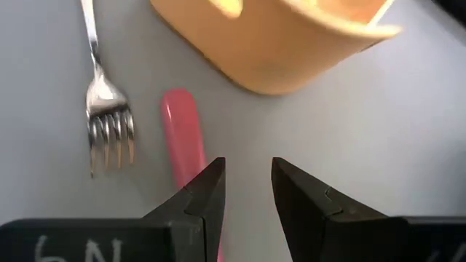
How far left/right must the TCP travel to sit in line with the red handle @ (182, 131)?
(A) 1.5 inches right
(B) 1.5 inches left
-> (B) 1.5 inches left
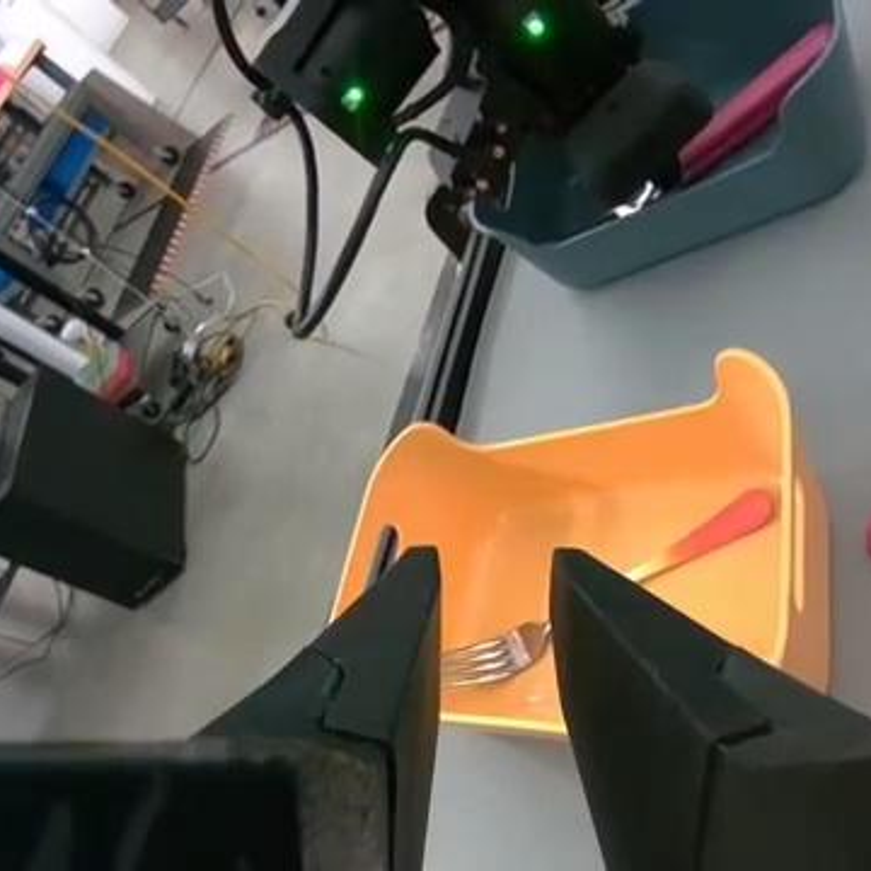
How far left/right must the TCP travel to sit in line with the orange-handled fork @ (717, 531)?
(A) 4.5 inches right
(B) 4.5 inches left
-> (A) 4.5 inches right
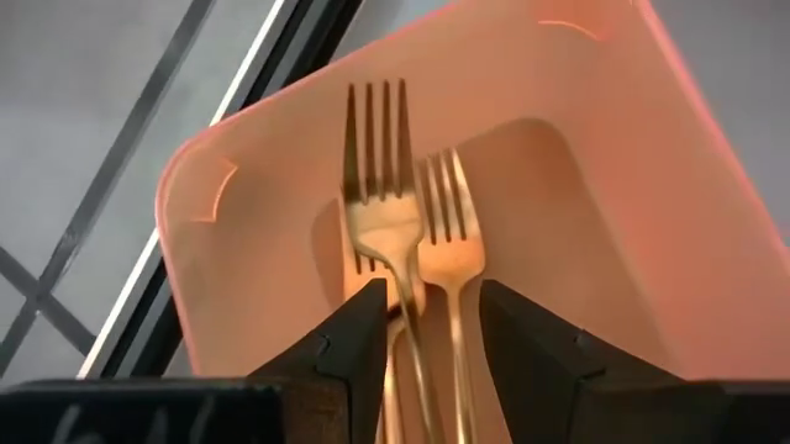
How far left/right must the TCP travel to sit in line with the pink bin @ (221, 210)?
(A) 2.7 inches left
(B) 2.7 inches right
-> (A) 2.7 inches left
